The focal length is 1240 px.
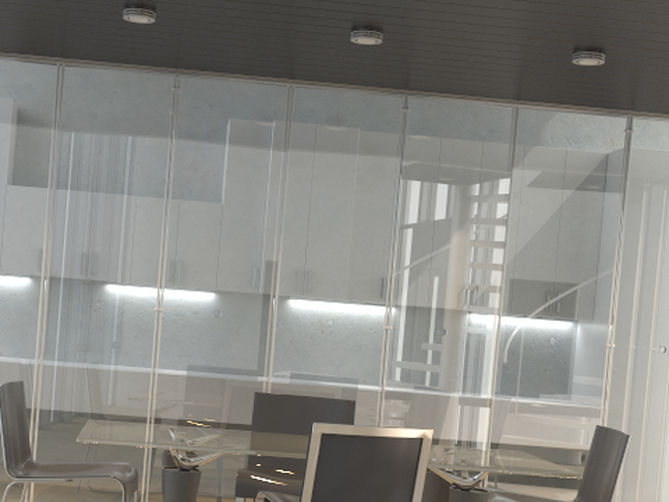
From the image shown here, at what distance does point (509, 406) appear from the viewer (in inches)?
290

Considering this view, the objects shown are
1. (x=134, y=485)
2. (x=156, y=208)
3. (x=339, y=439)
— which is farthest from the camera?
(x=156, y=208)

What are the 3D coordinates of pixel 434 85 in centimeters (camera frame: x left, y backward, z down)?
(-55, -710, -92)

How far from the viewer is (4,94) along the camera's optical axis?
7.03m

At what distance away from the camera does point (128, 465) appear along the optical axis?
5893 millimetres

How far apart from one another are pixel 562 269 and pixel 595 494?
1.76m

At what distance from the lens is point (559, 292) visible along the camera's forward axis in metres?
7.42

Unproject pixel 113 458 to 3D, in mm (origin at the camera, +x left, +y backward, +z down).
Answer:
(1273, -6997, 1192)

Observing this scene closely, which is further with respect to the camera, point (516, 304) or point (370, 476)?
point (516, 304)

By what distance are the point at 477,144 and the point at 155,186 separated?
6.23ft

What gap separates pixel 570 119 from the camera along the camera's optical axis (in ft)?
24.5

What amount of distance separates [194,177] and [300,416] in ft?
5.07

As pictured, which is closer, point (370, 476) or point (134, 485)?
point (370, 476)

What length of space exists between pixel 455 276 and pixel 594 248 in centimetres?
84

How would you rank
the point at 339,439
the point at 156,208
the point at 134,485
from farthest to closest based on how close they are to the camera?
the point at 156,208
the point at 134,485
the point at 339,439

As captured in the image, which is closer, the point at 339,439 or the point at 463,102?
the point at 339,439

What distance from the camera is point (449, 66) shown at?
21.5 ft

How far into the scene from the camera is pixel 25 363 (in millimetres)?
6987

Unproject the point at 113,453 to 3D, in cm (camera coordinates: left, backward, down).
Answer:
(127, -700, 117)

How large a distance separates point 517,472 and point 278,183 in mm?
2493

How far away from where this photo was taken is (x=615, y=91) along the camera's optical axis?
22.7 ft

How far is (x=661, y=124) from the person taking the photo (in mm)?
7539

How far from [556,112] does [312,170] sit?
1.48 m
